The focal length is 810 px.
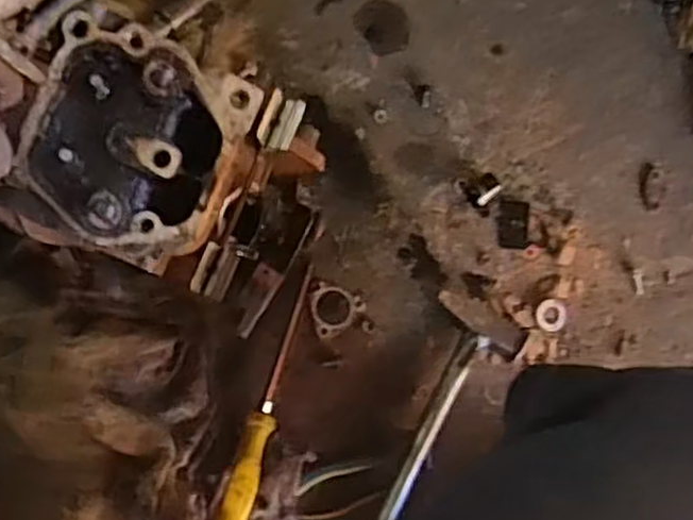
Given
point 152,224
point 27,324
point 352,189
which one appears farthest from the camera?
point 352,189

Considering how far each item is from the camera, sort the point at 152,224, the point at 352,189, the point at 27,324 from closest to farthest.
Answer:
the point at 152,224 → the point at 27,324 → the point at 352,189

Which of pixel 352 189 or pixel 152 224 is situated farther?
pixel 352 189

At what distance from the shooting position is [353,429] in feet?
2.318

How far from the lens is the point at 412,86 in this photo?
785 millimetres

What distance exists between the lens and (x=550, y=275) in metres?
0.773

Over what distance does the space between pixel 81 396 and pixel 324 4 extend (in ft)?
1.407

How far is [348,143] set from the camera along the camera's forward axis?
2.504ft

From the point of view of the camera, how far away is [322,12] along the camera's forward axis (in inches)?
31.34

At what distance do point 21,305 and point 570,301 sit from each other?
0.488 metres

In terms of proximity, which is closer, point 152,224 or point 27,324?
point 152,224

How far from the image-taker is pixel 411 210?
30.20 inches

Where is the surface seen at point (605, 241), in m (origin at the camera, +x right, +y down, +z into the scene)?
(0.246, -0.013, 0.788)

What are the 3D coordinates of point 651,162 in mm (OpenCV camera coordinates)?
(293, -89, 812)

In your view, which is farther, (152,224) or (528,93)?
(528,93)

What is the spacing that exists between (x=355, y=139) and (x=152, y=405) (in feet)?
1.000

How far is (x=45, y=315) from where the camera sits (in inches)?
24.65

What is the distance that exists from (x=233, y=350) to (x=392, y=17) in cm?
35.0

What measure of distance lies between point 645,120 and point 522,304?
0.731ft

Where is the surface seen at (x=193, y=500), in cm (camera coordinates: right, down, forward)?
(-12.2, 19.3, 62.2)

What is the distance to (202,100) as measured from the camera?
38.9cm

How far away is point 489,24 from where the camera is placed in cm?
81.6

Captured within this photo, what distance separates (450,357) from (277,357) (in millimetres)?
156
